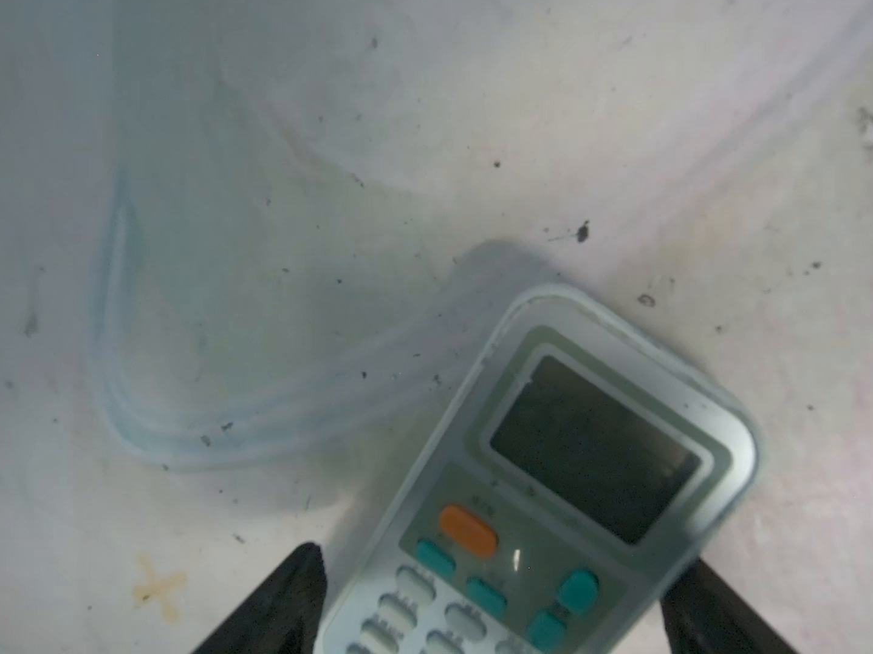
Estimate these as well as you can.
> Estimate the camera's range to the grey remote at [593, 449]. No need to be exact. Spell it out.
eight centimetres
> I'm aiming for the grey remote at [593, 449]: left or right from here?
right
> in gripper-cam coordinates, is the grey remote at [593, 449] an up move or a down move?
up
